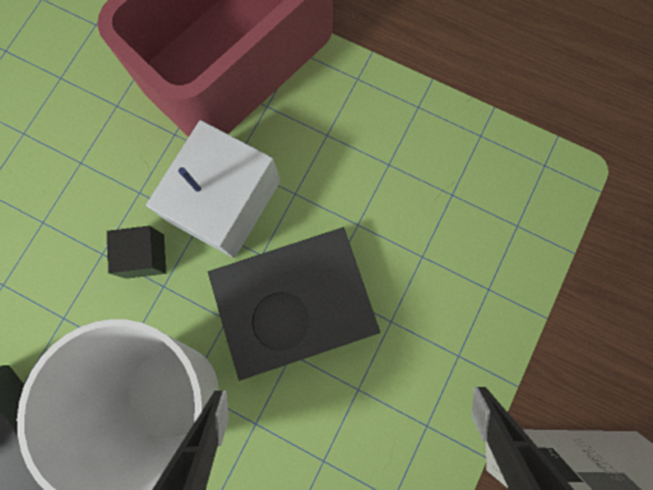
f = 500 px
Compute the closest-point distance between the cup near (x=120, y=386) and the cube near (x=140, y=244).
43 mm
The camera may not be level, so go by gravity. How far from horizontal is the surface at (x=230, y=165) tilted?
0°
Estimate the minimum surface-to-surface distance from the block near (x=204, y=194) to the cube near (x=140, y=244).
9 mm
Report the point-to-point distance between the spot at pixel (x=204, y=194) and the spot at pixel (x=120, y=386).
130 mm
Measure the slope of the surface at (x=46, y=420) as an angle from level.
82°
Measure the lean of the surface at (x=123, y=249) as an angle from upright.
90°
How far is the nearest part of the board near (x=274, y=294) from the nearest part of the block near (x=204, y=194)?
6 mm
